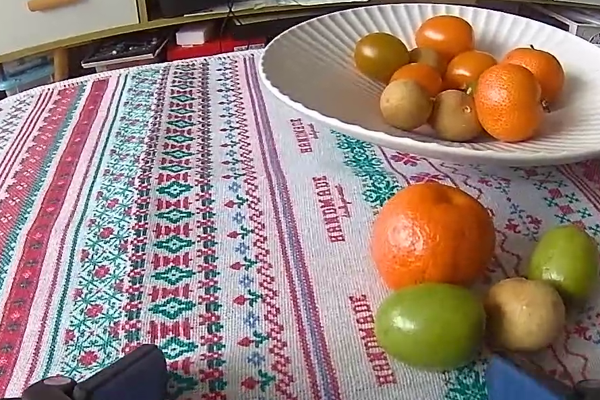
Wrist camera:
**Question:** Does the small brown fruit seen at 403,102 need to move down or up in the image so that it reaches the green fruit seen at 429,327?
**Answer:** down

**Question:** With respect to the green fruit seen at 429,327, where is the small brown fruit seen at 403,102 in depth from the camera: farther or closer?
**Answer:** farther

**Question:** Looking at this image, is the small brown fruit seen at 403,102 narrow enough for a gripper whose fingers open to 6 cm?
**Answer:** yes

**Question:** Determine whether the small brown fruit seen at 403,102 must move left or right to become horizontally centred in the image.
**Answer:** left

